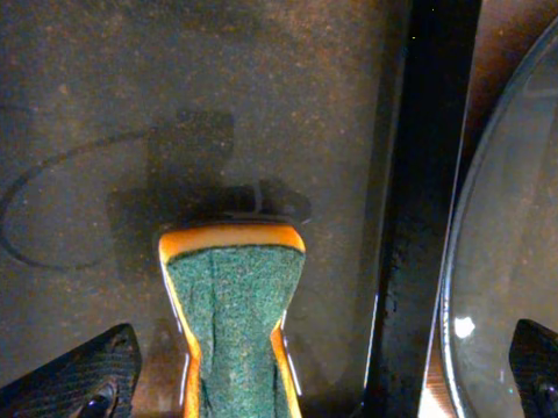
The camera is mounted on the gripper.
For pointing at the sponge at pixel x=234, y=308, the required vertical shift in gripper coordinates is down.
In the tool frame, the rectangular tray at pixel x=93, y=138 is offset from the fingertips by 8.9 centimetres to the left, 3.4 centimetres up and 6.9 centimetres forward.
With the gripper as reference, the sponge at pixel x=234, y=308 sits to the left.
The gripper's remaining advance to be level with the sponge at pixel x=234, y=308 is 3.7 centimetres.
